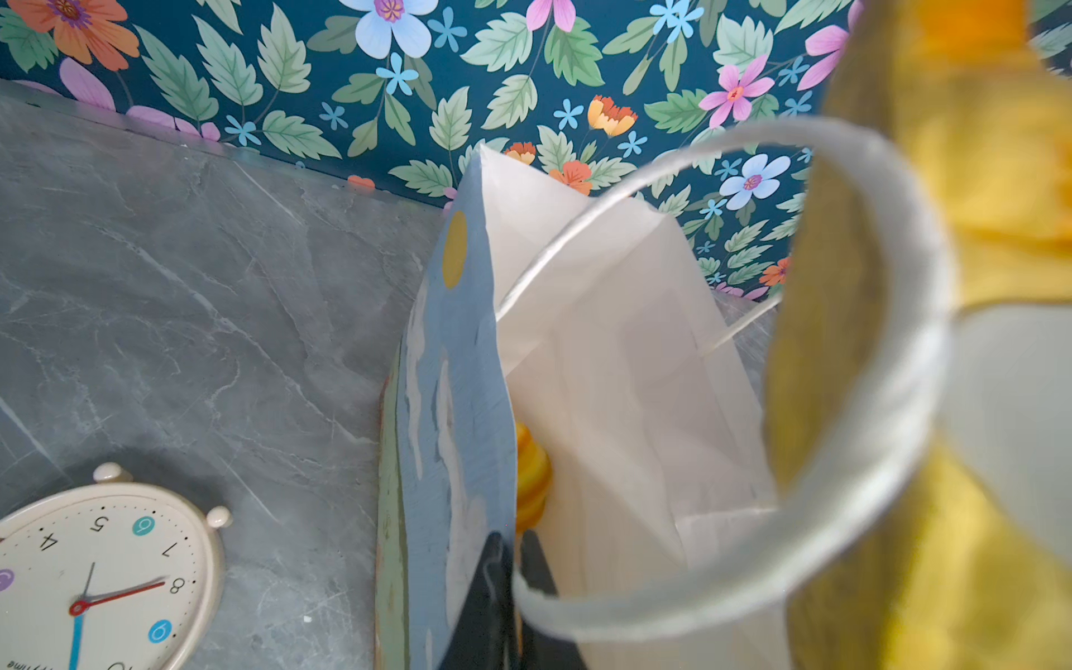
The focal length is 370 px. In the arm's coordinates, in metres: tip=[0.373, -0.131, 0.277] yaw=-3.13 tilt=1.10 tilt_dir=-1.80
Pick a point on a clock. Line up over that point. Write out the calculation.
Clock: at (109, 552)
Spot straight below the gripper: (445, 570)
Error right in the picture ≈ -0.155 m
Error up in the picture ≈ 0.016 m
Picture right, in the arm's axes = (cos(yaw), sin(yaw)) = (cos(-3.13), sin(-3.13)) = (-1.000, -0.012)
Picture up, in the arm's axes = (-sin(yaw), cos(yaw)) = (0.012, -1.000)
Move = error right × picture right + error up × picture up = -0.155 × (-1.000, -0.012) + 0.016 × (0.012, -1.000) = (0.155, -0.014) m
New position = tip + move = (0.373, -0.131) + (0.155, -0.014) = (0.528, -0.145) m
Length of the move = √(0.155² + (-0.014)²) = 0.156 m
Lined up before moving (within 0.02 m)? 0.156 ≥ 0.02, so no
